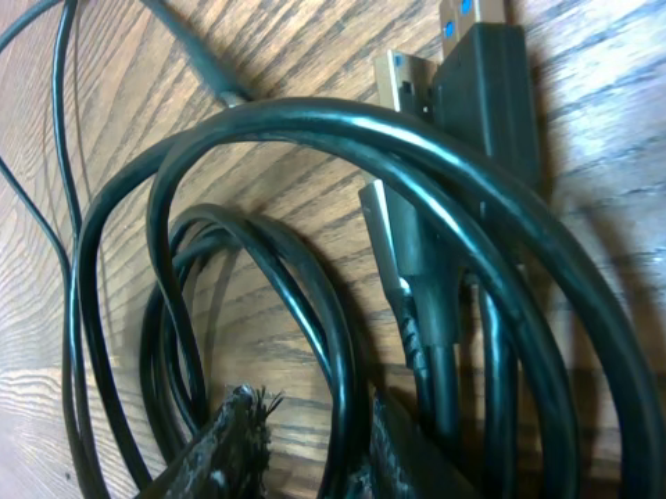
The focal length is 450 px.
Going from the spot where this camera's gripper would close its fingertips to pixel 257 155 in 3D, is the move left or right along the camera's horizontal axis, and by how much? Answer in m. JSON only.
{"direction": "left", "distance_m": 0.018}

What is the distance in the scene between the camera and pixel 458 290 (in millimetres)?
80

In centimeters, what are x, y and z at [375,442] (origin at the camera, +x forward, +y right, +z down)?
(8.9, 0.8, 3.8)

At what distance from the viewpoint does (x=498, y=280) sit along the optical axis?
0.065 metres

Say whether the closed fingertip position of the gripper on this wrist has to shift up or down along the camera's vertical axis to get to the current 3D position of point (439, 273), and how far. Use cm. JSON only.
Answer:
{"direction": "up", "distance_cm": 3.0}

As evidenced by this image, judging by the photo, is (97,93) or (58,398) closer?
(97,93)

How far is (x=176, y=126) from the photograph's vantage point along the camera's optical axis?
150mm

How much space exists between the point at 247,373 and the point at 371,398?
5.0 cm

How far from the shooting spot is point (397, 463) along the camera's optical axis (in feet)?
0.225

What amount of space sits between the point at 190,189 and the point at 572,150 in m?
0.115

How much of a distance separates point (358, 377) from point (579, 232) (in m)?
0.052

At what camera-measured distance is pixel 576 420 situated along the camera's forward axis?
2.59 inches

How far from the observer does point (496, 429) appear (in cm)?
7.4

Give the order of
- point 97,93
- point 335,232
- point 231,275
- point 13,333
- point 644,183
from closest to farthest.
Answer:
point 644,183 < point 335,232 < point 231,275 < point 97,93 < point 13,333

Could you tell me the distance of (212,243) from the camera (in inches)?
5.07

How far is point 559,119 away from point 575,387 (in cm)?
4.2

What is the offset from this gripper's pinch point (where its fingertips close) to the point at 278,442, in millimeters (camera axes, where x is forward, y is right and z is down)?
(34, -13, 21)

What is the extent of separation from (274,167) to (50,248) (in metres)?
0.227

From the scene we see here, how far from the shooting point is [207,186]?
0.462ft

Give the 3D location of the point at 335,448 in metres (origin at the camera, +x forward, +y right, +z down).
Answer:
(0.097, 0.000, 0.043)

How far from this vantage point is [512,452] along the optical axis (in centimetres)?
7.4

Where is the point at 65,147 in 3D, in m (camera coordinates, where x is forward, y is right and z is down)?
(0.230, -0.140, -0.054)

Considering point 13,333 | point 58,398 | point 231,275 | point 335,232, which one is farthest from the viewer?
point 13,333

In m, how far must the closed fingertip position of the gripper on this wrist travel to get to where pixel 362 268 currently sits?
0.032

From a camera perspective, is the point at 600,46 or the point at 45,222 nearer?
the point at 600,46

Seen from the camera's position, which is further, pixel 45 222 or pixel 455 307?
pixel 45 222

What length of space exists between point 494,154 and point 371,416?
0.206 feet
